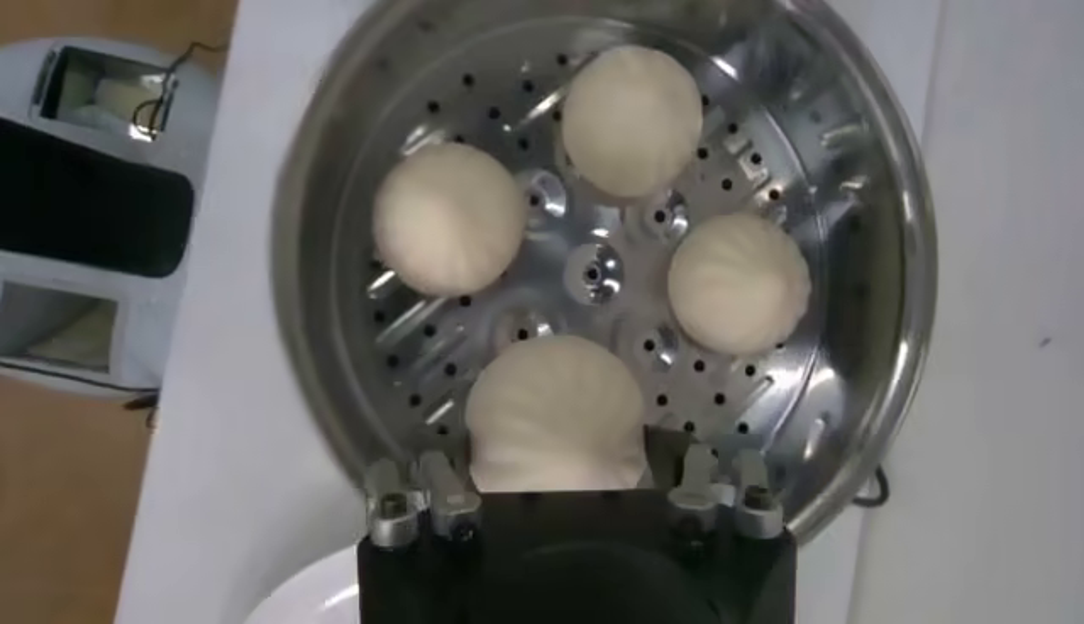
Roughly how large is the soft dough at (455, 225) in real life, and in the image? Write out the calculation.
Real size ~ 7.0 cm
Endpoints: (397, 167), (501, 272)
Apparent size = sqrt((501 - 397)**2 + (272 - 167)**2) = 148 px
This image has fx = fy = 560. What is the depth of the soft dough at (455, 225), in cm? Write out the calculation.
Distance = focal length * real size / apparent size = 560 * 7.0 / 148 = 26.5 cm
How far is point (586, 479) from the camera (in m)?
0.22
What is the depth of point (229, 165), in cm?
43.0
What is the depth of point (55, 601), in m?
1.08
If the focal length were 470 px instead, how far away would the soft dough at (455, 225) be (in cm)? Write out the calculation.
Distance = focal length * real size / apparent size = 470 * 7.0 / 148 = 22.2 cm
